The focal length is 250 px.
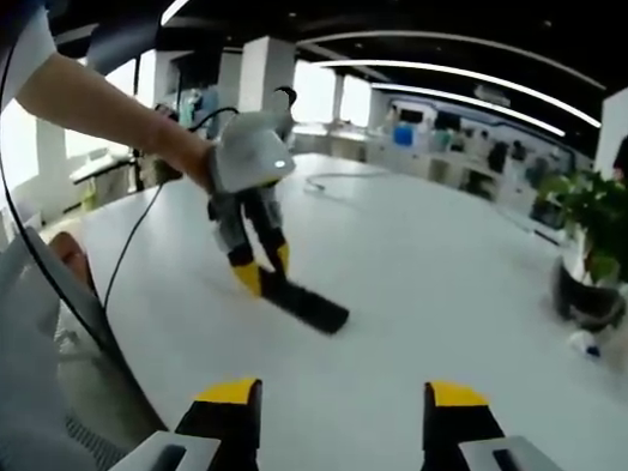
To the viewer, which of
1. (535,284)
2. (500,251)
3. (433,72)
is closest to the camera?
(535,284)

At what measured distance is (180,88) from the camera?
1446 millimetres

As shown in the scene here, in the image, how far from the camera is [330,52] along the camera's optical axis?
3.661 m

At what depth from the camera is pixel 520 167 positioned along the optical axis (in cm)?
217.0

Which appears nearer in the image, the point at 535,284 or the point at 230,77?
the point at 535,284

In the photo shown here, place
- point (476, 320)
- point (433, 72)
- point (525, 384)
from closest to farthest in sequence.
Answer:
point (525, 384) → point (476, 320) → point (433, 72)

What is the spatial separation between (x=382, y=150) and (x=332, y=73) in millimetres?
2861

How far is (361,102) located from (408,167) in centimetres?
287.8

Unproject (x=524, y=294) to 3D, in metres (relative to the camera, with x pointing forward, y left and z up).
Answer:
(0.320, -0.363, -0.094)

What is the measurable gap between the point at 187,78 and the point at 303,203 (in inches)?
63.88

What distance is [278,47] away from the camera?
2.921 m

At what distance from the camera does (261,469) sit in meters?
0.123

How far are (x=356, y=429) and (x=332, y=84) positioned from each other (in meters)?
5.247

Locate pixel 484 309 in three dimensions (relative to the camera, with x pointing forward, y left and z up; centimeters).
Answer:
(28.9, -24.0, -10.2)

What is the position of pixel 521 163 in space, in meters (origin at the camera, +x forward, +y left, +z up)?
(2.177, -2.411, 0.937)

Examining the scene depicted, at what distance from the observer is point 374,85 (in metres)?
4.403

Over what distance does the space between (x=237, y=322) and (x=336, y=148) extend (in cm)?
293.2

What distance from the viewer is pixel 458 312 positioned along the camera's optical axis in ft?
0.941

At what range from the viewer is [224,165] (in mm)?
230

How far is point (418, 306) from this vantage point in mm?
299

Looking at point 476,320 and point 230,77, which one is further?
point 230,77

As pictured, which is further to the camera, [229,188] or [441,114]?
[441,114]

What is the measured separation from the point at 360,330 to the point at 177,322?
209 millimetres
